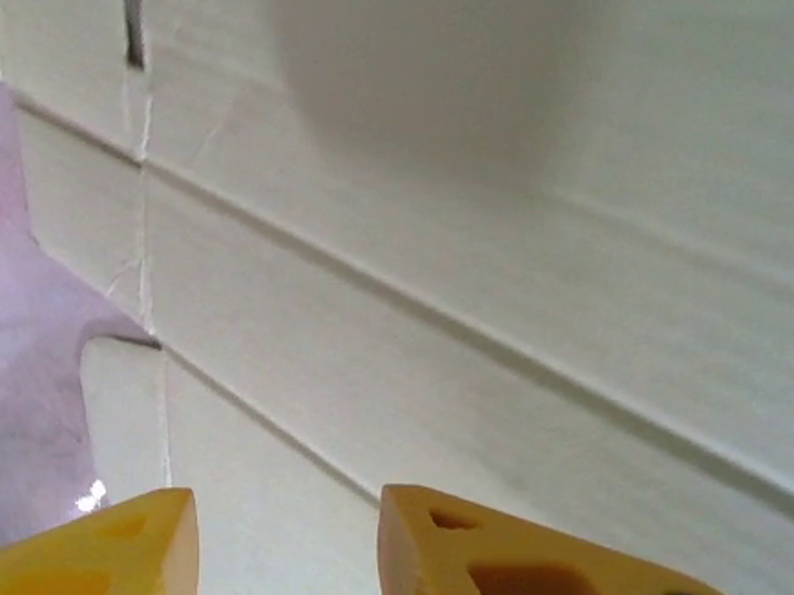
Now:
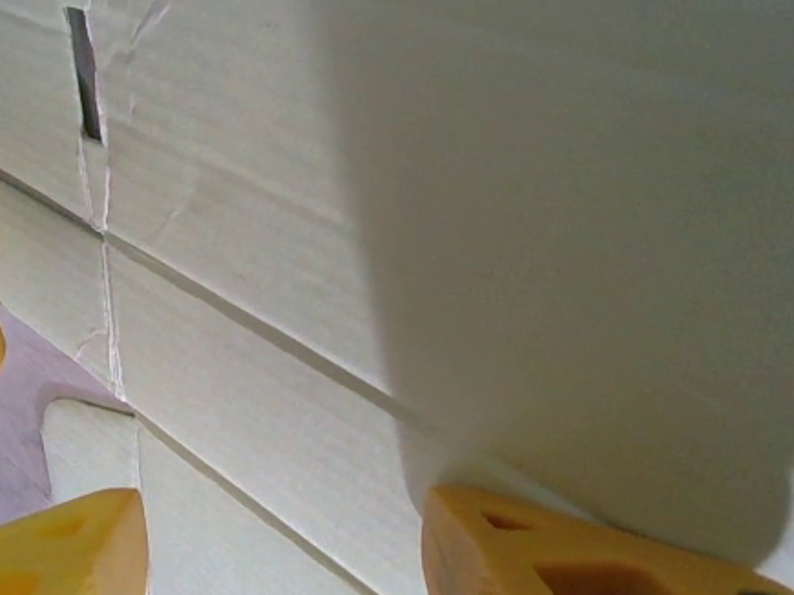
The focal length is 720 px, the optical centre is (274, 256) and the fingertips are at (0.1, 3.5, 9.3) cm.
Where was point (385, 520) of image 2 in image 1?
[401, 429]
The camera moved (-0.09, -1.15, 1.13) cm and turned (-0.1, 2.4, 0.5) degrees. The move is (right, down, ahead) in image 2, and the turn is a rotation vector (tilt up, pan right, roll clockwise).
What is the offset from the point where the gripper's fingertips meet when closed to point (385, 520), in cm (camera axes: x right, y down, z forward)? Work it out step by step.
Match in image 1: (401, 429)
Lens distortion: small
With the camera's turn undone = (401, 429) rotated by (0.1, -2.4, -0.5) degrees = (372, 426)
Shift in y = 426 - 520 = -94 px
Pixels from centre = 426 - 256 = 170 px
Depth = (focal length × move down - pixels from centre × move ahead) / shift = (720 × (-1.15) - 170 × 1.13) / (-94) = (-828 - 192.1) / (-94) = -1020.1 / (-94) = 10.9 cm
Right of the camera = (x - centre x) × depth / focal length = (385 - 274) × 10.9 / 720 = 1.7 cm
Down from the camera = (y - centre y) × depth / focal length = (520 - 256) × 10.9 / 720 = 4.0 cm
From the fingertips = (right, down, depth) - fingertips = (1.7, 4.0, 10.9) - (0.1, 3.5, 9.3) = (1.6, 0.5, 1.6) cm
Is that point where the fingertips would close? maybe
